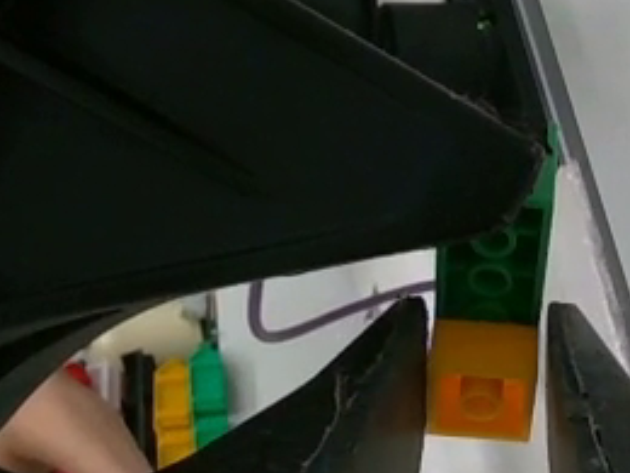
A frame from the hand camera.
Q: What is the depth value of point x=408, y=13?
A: Approximately 50.7cm
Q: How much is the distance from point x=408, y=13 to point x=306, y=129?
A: Approximately 39.9cm
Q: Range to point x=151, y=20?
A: Approximately 12.9cm
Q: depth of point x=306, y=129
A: Approximately 12.5cm
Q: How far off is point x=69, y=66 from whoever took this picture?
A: Approximately 13.2cm
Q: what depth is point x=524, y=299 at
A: Approximately 13.6cm
